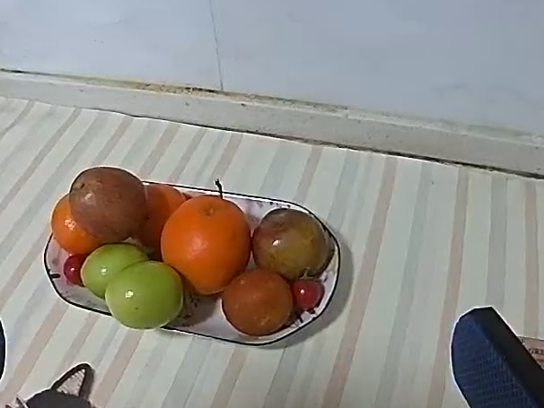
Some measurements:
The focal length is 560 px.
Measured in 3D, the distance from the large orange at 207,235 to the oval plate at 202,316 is 3.1 inches.
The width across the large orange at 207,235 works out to 3.0 inches.
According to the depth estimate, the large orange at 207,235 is 17.8 inches from the camera.
